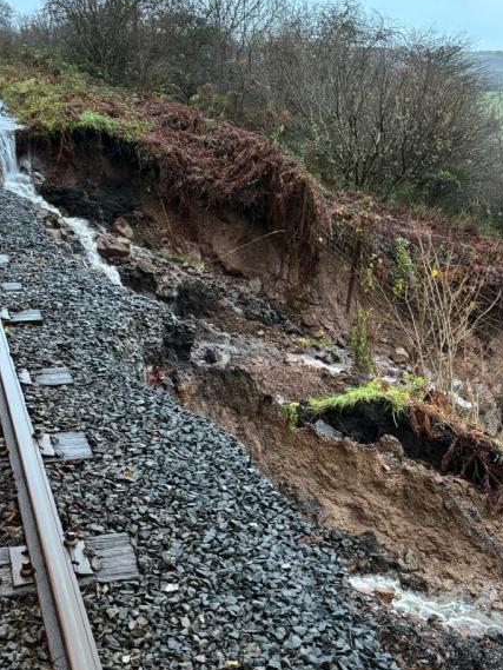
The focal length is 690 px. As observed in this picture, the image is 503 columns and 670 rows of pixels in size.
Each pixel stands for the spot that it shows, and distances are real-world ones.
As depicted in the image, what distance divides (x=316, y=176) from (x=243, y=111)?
5.34 m

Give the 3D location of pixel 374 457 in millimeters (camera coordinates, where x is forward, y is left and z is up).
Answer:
(6048, -1102, -1102)

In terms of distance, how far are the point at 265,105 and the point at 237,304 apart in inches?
475

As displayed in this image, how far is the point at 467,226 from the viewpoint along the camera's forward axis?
15.5 meters

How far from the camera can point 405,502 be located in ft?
18.7

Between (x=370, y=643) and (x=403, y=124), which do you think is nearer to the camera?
(x=370, y=643)

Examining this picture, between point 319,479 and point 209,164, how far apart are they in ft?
25.4

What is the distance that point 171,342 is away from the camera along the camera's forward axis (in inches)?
273

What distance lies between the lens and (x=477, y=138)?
54.6 ft

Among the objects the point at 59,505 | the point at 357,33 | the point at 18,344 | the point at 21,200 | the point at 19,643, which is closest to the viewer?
the point at 19,643

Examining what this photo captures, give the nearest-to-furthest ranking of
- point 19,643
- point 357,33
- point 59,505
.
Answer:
point 19,643, point 59,505, point 357,33

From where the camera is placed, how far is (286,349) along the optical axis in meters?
9.16

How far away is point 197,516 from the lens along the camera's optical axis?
3.63 meters

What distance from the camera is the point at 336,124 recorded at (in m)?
15.6

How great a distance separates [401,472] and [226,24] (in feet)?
65.8

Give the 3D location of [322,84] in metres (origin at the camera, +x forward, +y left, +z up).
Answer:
(16.14, -1.62, 5.60)

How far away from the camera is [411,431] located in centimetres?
680

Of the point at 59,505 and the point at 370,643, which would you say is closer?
the point at 370,643

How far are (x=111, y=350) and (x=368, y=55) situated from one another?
45.2ft

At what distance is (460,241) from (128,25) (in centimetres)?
1419

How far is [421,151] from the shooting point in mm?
15613

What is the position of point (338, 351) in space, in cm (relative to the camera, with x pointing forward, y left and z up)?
(980, -125, -25)

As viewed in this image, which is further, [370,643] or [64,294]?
[64,294]
